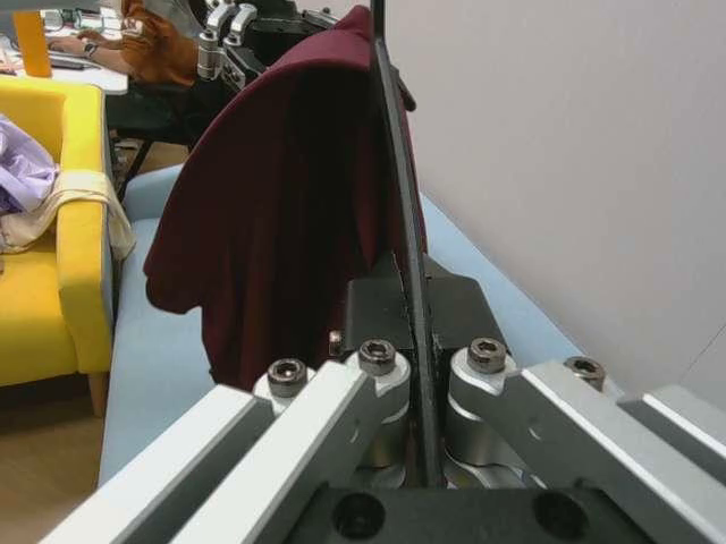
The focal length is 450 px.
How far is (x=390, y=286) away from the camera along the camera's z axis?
0.163 meters

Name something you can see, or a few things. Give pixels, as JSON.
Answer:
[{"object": "garment", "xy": [284, 204]}, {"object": "bar", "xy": [397, 170]}, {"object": "yellow chair", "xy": [83, 272]}]
